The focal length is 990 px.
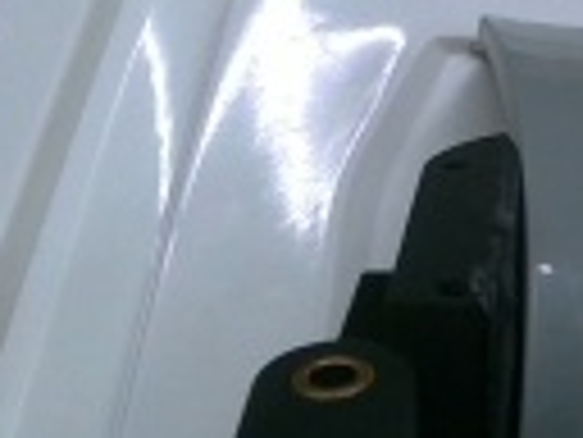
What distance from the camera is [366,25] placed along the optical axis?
0.165 meters

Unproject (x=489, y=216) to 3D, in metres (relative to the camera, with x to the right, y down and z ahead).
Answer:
(0.017, 0.000, 0.084)

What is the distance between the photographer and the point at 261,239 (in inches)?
5.53

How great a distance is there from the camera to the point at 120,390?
12.6 centimetres

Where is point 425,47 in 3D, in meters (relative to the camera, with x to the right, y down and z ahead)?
(0.022, -0.028, 0.159)

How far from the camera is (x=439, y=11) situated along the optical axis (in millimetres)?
163

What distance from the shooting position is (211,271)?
138 mm

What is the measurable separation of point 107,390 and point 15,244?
22 millimetres

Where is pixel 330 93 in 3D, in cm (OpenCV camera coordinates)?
(0.6, -2.0, 15.8)

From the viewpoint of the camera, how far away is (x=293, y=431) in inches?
2.56

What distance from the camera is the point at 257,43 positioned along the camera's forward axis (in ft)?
0.547

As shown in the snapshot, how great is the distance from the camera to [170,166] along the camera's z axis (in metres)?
0.152

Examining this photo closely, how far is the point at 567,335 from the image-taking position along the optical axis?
7.7cm
